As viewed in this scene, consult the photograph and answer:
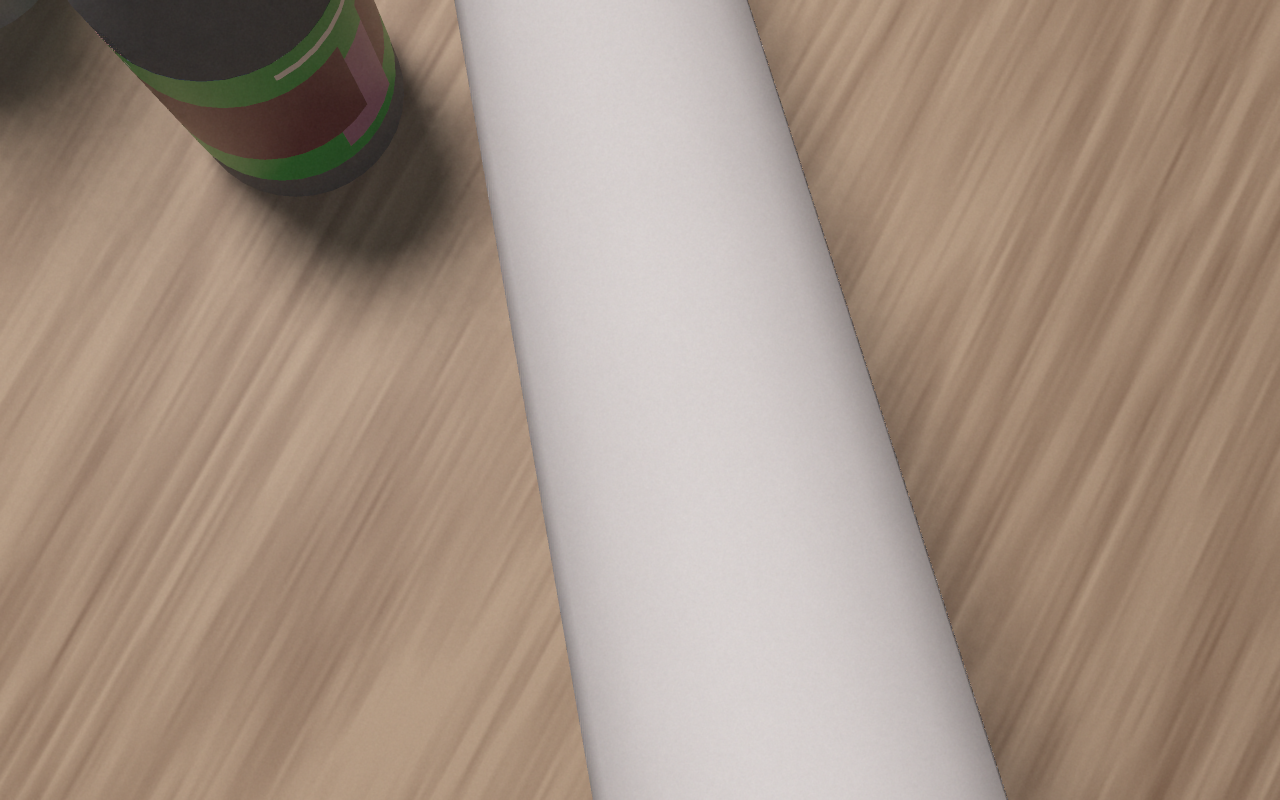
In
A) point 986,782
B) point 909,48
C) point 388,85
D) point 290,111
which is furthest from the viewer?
point 909,48

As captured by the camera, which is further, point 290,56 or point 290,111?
point 290,111

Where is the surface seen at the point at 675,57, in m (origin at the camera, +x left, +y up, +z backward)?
(-0.004, 0.043, -0.188)

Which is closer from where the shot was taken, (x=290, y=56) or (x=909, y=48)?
(x=290, y=56)

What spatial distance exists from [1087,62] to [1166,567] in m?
0.126

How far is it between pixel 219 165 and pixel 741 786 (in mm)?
271

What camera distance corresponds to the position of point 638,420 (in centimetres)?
16.1

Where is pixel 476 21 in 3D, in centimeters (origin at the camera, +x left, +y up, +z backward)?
(2.3, 5.3, -20.8)

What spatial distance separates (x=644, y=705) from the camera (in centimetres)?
14.7

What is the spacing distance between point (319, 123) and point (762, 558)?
8.11 inches

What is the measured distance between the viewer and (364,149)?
0.355 metres

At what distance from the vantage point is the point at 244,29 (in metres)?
0.268

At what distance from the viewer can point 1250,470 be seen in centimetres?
36.1

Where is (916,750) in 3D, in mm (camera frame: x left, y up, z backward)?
(-26, -33, -141)

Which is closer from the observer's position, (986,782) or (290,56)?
(986,782)

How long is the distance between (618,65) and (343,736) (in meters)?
0.214

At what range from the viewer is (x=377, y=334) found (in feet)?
1.188

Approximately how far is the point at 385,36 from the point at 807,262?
0.638 ft

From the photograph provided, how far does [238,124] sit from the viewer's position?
1.014 feet

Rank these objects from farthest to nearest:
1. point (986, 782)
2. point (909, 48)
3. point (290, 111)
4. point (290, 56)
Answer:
point (909, 48) → point (290, 111) → point (290, 56) → point (986, 782)

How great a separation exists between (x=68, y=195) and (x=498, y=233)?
0.209 meters

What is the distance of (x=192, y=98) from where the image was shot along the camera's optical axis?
0.965 feet

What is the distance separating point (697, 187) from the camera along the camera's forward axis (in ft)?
0.576
